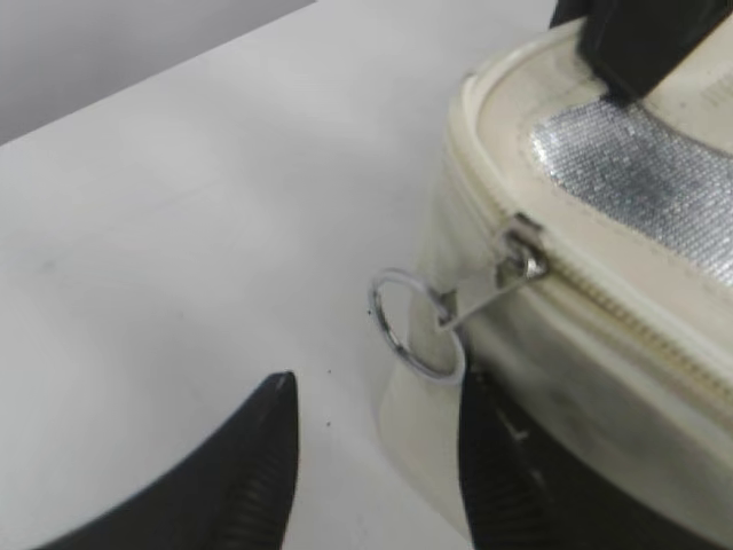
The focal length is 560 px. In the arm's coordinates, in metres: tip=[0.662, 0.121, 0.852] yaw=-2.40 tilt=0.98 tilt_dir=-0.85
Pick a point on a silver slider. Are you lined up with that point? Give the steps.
Silver slider: pixel (521, 258)
Going straight down, the gripper lands at: (364, 516)
Error right in the image ≈ 0.023 m
Error up in the image ≈ 0.016 m
Image right, in the arm's axes = (cos(yaw), sin(yaw)) = (cos(-2.40), sin(-2.40)) = (-0.737, -0.675)
Image up, in the arm's axes = (-sin(yaw), cos(yaw)) = (0.675, -0.737)
Move = error right × image right + error up × image up = 0.023 × (-0.737, -0.675) + 0.016 × (0.675, -0.737) = (-0.006, -0.027) m
Goal = tip + move = (0.662, 0.121) + (-0.006, -0.027) = (0.656, 0.094) m
Distance to move = √((-0.006)² + (-0.027)²) = 0.028 m
Lined up (within 0.02 m)? 0.028 ≥ 0.02, so no
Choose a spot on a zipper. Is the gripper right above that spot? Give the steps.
Zipper: pixel (619, 311)
Going straight down, the gripper lands at: (364, 516)
Error right in the image ≈ 0.036 m
Error up in the image ≈ 0.005 m
Image right, in the arm's axes = (cos(yaw), sin(yaw)) = (cos(-2.40), sin(-2.40)) = (-0.737, -0.675)
Image up, in the arm's axes = (-sin(yaw), cos(yaw)) = (0.675, -0.737)
Move = error right × image right + error up × image up = 0.036 × (-0.737, -0.675) + 0.005 × (0.675, -0.737) = (-0.023, -0.028) m
Goal = tip + move = (0.662, 0.121) + (-0.023, -0.028) = (0.639, 0.093) m
Distance to move = √((-0.023)² + (-0.028)²) = 0.036 m
Lined up (within 0.02 m)? 0.036 ≥ 0.02, so no
